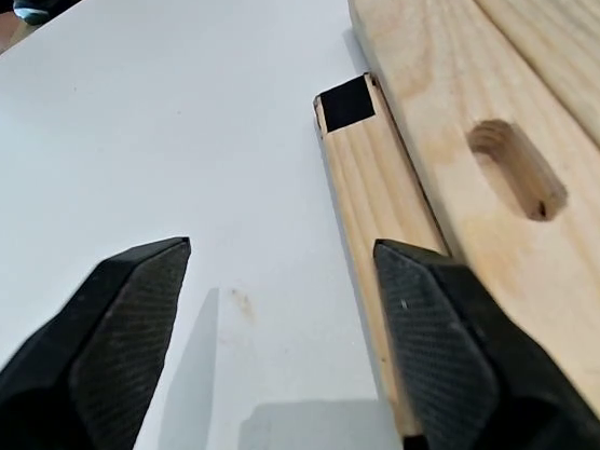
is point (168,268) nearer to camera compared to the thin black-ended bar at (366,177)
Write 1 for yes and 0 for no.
1
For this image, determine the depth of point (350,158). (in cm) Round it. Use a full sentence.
Point (350,158) lies at roughly 12 cm from the camera.
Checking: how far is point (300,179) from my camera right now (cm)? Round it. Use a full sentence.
Point (300,179) is at a depth of 13 cm.
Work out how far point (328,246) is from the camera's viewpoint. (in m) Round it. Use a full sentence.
The distance between the lens and point (328,246) is 0.11 m.
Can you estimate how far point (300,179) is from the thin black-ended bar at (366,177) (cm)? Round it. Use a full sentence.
The thin black-ended bar at (366,177) and point (300,179) sit about 3 cm from each other.
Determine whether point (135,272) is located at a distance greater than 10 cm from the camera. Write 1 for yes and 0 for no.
0
